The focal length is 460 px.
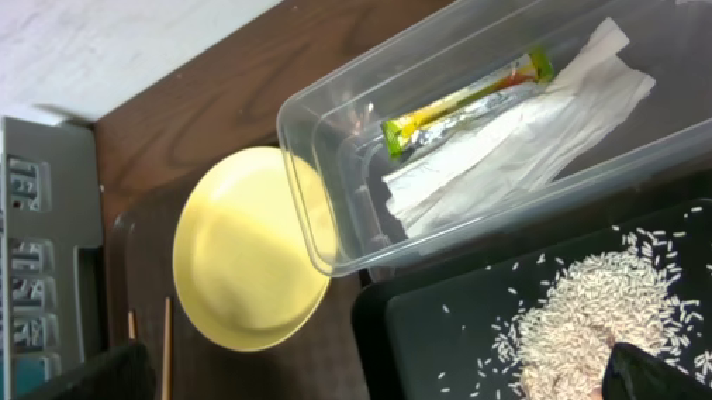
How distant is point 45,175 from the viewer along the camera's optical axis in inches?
20.56

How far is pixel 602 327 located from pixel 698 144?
129 millimetres

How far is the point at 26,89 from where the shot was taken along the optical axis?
0.524 meters

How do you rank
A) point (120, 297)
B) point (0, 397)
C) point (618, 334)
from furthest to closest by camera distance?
1. point (120, 297)
2. point (0, 397)
3. point (618, 334)

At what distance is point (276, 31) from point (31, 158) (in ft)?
1.003

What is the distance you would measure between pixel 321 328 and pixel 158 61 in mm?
361

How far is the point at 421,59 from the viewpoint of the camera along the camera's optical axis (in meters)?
0.356

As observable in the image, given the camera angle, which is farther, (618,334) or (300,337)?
(300,337)

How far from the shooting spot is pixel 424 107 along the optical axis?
35.8 cm

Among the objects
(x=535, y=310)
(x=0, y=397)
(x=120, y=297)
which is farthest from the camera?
(x=120, y=297)

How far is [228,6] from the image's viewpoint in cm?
48.3

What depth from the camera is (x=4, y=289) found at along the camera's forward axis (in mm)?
444

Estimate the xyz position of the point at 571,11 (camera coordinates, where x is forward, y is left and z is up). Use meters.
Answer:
(0.335, -0.161, 0.139)

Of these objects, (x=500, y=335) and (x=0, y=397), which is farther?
(x=0, y=397)

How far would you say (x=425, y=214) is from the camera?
34.8 cm

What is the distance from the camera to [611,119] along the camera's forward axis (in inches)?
11.95

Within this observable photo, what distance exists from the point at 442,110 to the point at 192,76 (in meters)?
0.323

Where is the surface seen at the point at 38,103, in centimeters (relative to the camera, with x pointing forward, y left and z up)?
(54.9, 37.1, 11.3)

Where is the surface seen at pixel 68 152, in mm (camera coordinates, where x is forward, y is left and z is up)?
(556, 342, 56)

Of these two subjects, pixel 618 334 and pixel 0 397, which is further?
pixel 0 397

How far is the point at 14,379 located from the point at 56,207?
0.184 m

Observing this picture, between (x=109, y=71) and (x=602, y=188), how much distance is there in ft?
1.701

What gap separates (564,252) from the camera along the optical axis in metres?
0.315
